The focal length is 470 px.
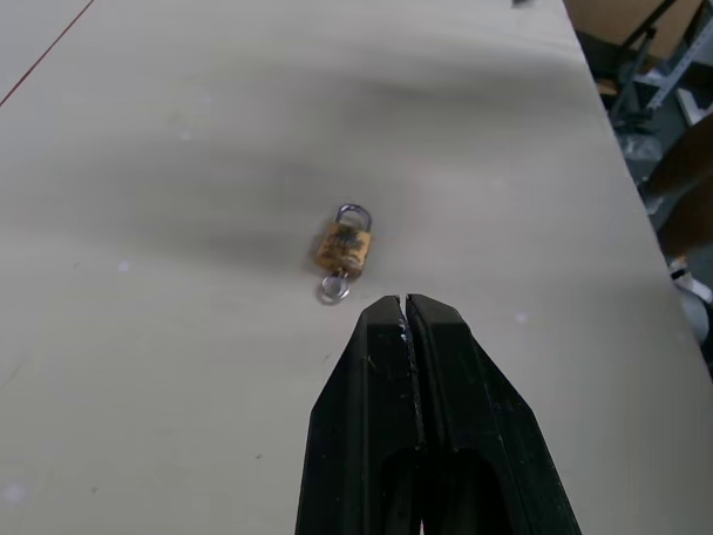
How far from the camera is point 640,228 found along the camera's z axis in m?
0.259

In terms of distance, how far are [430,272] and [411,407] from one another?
0.152 metres

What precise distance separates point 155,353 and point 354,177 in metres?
0.130

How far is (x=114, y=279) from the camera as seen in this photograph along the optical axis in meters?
0.186

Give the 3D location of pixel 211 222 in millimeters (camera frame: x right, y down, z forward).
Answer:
(-66, -21, 211)

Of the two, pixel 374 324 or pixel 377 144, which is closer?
pixel 374 324

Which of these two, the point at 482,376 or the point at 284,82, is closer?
the point at 482,376

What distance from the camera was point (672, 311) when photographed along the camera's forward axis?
22.5 centimetres

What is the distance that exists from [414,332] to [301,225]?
0.483 ft

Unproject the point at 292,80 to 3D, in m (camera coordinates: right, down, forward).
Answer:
(-0.039, -0.115, 0.285)

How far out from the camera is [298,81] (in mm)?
285

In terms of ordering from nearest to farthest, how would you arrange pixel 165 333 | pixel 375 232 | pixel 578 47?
pixel 165 333 → pixel 375 232 → pixel 578 47

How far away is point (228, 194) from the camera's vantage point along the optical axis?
22.2 centimetres

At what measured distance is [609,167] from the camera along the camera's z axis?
11.39 inches

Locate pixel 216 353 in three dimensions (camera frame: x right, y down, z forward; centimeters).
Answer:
(-5.3, 3.3, 17.5)

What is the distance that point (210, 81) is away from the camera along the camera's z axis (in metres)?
0.271

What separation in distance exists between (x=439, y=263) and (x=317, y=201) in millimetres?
67

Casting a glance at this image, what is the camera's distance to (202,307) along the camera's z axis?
0.185 meters

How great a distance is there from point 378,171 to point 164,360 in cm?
14.2

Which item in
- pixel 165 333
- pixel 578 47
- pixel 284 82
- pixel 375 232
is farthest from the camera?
pixel 578 47

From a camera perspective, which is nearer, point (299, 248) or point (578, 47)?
point (299, 248)

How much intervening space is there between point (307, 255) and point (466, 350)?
0.143 metres

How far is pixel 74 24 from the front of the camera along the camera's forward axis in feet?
0.924
